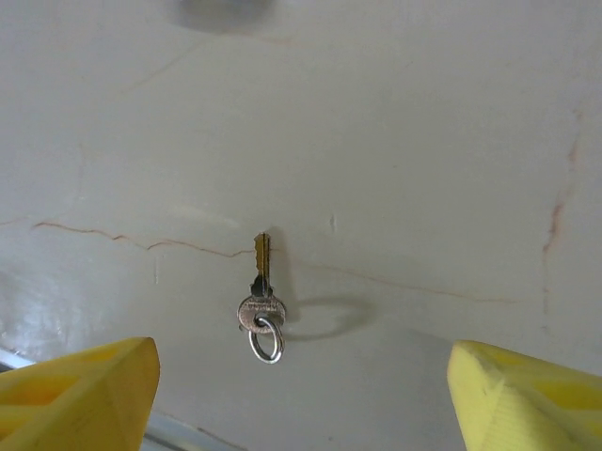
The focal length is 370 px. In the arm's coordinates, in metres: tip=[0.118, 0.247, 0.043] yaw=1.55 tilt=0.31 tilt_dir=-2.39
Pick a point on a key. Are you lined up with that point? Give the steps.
Key: pixel (261, 303)
Where the gripper would land: (322, 310)
Offset right in the picture ≈ -0.020 m
Offset up in the picture ≈ 0.002 m
Picture right, in the arm's axes = (cos(yaw), sin(yaw)) = (cos(1.55), sin(1.55)) = (0.021, 1.000)
Picture up, in the arm's axes = (-sin(yaw), cos(yaw)) = (-1.000, 0.021)
Move = offset right × picture right + offset up × picture up = -0.020 × (0.021, 1.000) + 0.002 × (-1.000, 0.021) = (-0.002, -0.020) m
Goal = tip + move = (0.118, 0.247) + (-0.002, -0.020) = (0.116, 0.227) m
Length of the move = √((-0.002)² + (-0.020)²) = 0.02010 m
Lined up (within 0.02 m)? 0.02010 ≥ 0.02, so no
